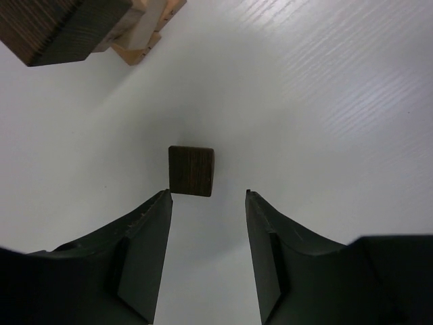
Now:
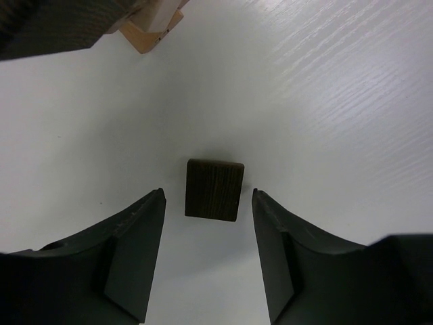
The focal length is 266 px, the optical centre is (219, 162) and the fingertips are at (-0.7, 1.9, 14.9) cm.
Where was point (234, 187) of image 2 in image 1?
[206, 166]
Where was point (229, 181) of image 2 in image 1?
[202, 162]
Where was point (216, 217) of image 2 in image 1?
[194, 193]
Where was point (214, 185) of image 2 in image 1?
[190, 166]
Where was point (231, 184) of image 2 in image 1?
[204, 164]
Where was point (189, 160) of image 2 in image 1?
[169, 147]
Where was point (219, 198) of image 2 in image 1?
[195, 176]
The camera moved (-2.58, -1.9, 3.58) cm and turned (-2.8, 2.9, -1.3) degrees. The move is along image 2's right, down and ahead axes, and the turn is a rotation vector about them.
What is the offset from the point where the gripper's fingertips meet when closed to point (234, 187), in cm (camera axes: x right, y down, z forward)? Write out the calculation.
In image 1: (206, 166)
Lens distortion: small
With the camera's turn undone = (206, 166) rotated by (2.8, -2.9, 1.3) degrees = (193, 153)
Disparity in x = 193 - 234 = -41 px
Pixels from centre = 193 - 219 = -26 px
Depth = (focal length · move right - pixels from centre · move ahead) / disparity = (266 · (-2.58) - (-26) · 3.58) / (-41) = (-686.28 - (-93.08)) / (-41) = -593.2 / (-41) = 14.5 cm
Right of the camera = (x - centre x) · depth / focal length = (234 - 219) · 14.5 / 266 = 0.8 cm
Down from the camera = (y - centre y) · depth / focal length = (187 - 162) · 14.5 / 266 = 1.4 cm
Offset = (right, down, depth) - fingertips = (0.8, 1.4, 14.5) - (-0.7, 1.9, 14.9) = (1.5, -0.5, -0.4) cm
Is that point where the fingertips would close? yes
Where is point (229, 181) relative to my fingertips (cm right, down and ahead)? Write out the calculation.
In image 1: (202, 162)
Lens distortion: small
With the camera's turn undone = (202, 162) rotated by (2.8, -2.9, 1.3) degrees = (189, 148)
Disparity in x = 189 - 229 = -40 px
Pixels from centre = 189 - 219 = -30 px
Depth = (focal length · move right - pixels from centre · move ahead) / disparity = (266 · (-2.58) - (-30) · 3.58) / (-40) = (-686.28 - (-107.4)) / (-40) = -578.88 / (-40) = 14.5 cm
Right of the camera = (x - centre x) · depth / focal length = (229 - 219) · 14.5 / 266 = 0.5 cm
Down from the camera = (y - centre y) · depth / focal length = (181 - 162) · 14.5 / 266 = 1.0 cm
Offset = (right, down, depth) - fingertips = (0.5, 1.0, 14.5) - (-0.7, 1.9, 14.9) = (1.2, -0.9, -0.4) cm
Is that point where the fingertips would close? yes
